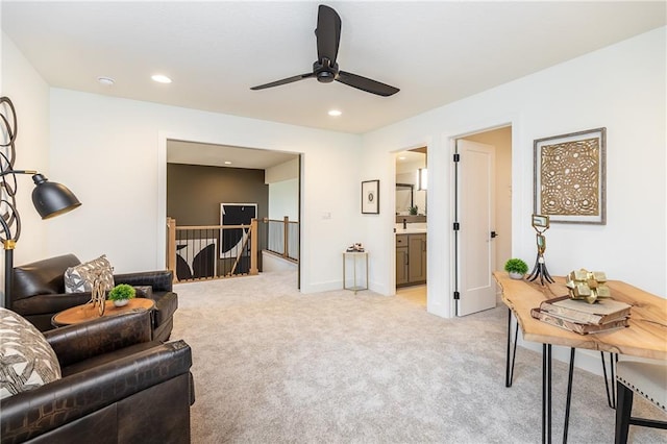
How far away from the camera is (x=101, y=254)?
339 centimetres

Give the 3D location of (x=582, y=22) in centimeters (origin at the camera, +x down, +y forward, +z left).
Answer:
(-130, 203, -162)

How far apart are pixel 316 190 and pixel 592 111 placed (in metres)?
3.31

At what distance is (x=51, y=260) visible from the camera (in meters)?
2.60

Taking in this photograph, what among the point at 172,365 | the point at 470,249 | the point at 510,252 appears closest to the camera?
the point at 172,365

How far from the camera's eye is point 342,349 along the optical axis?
275cm

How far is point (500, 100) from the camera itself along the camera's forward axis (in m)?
3.05

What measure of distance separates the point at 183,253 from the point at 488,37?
828cm

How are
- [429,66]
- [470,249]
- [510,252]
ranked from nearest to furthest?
[429,66]
[470,249]
[510,252]

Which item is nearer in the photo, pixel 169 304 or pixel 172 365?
pixel 172 365

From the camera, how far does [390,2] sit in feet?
6.05

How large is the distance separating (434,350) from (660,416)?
1.39 metres

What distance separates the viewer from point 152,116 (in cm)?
363

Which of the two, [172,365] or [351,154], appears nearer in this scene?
[172,365]

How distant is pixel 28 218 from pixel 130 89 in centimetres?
152

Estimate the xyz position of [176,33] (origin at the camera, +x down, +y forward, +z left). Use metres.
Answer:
(-1.32, 2.18, 1.10)

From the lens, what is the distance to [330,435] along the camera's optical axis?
1697 mm

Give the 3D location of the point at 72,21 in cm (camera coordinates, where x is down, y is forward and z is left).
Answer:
(-132, 206, 172)

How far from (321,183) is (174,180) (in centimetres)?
521

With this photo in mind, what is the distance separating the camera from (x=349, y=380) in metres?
2.24

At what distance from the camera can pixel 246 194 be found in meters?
9.05

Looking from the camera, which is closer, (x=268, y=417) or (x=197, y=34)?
(x=268, y=417)

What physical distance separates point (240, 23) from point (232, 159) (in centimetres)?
581
